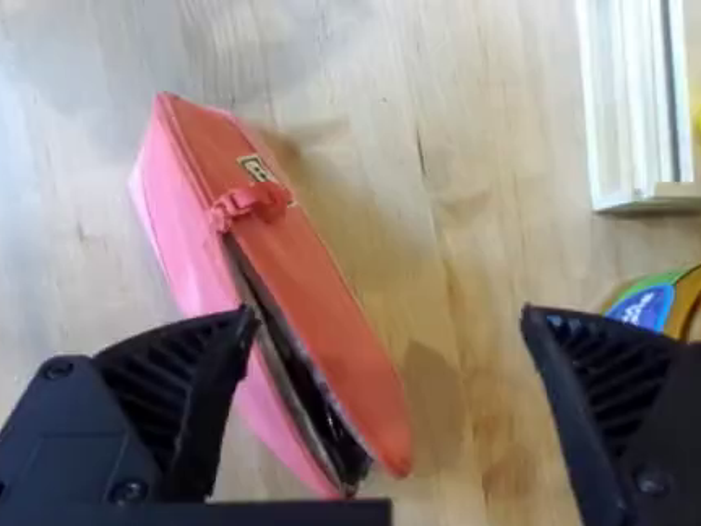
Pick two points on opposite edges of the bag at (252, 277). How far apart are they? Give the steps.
Real span ≈ 20.7 cm
Opposite edges: (153, 108), (366, 470)
Span in the image = √((366 − 153)² + (470 − 108)²) = 420 px
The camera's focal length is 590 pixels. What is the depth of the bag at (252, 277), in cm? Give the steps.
Depth = focal length × real span ÷ span in the image = 590 × 20.7 ÷ 420 = 29.1 cm
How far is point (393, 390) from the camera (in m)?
0.304
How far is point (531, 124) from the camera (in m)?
0.420
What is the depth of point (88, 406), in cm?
12.9
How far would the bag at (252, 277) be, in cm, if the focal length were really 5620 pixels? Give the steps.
Depth = focal length × real span ÷ span in the image = 5620 × 20.7 ÷ 420 = 277.0 cm
